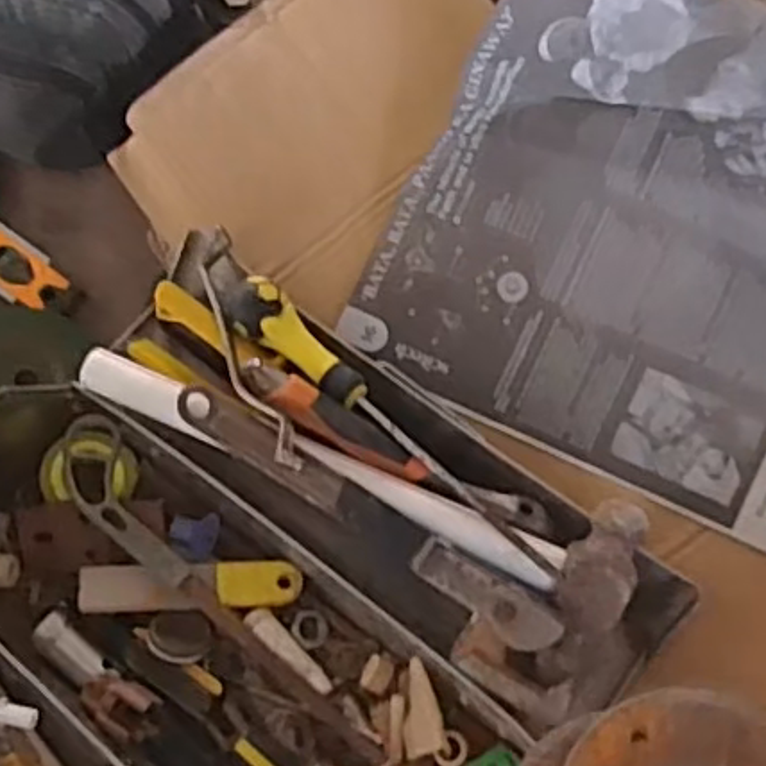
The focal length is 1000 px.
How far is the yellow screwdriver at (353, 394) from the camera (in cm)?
55.2
